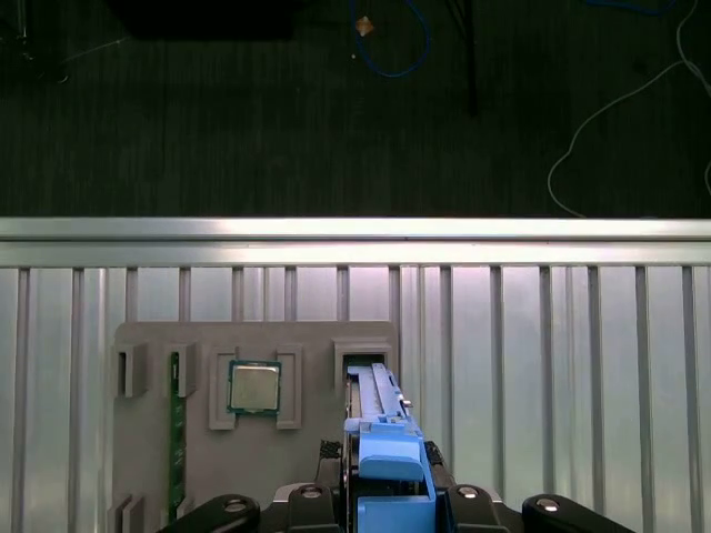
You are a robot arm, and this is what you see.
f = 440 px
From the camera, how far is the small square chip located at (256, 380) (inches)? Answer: Its depth is about 12.2 in.
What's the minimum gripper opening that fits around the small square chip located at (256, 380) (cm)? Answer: About 3.5 cm across.
